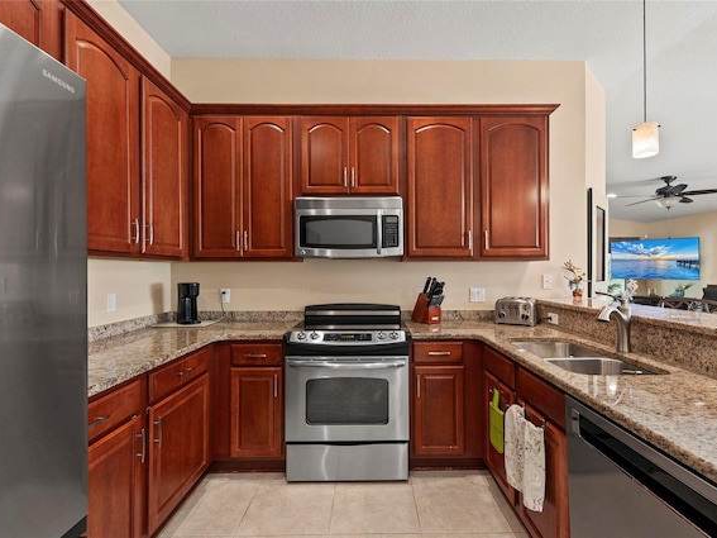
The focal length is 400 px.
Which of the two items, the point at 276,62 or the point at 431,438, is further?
the point at 276,62

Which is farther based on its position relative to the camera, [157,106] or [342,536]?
[157,106]

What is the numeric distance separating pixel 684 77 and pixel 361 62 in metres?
2.60

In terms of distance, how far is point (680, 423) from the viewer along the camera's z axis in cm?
99

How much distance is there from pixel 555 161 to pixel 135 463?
3205 mm

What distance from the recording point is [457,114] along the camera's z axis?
272cm

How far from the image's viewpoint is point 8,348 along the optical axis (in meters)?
0.85

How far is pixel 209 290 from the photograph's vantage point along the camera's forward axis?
3.05m

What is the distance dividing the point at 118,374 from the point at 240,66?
2.48 m

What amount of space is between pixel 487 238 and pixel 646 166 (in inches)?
173

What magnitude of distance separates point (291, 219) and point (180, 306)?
38.9 inches

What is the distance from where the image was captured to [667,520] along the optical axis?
0.93 meters

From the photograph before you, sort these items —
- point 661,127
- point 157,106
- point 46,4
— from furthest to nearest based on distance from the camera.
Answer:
point 661,127 → point 157,106 → point 46,4

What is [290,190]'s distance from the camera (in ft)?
9.04

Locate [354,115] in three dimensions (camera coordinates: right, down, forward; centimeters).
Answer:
(-2, -105, 274)

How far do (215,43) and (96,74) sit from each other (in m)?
1.33

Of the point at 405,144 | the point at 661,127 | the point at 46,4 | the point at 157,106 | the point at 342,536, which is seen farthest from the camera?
the point at 661,127

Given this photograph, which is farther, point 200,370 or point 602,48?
point 602,48

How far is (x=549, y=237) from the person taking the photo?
2.91m

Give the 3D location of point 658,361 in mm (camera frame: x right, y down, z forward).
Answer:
(1277, 393, 1664)

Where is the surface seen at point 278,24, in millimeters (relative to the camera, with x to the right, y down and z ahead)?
(-521, -1605, 2654)

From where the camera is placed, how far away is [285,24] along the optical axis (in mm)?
2653

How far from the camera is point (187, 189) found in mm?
2730
